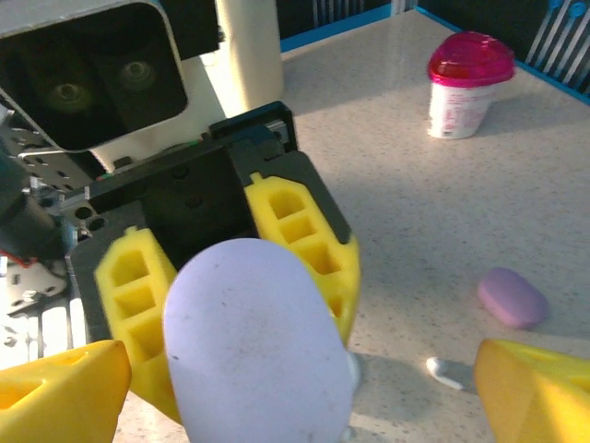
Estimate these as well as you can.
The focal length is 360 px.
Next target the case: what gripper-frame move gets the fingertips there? Left: 0.01 metres, up: 0.01 metres and back: 0.01 metres.
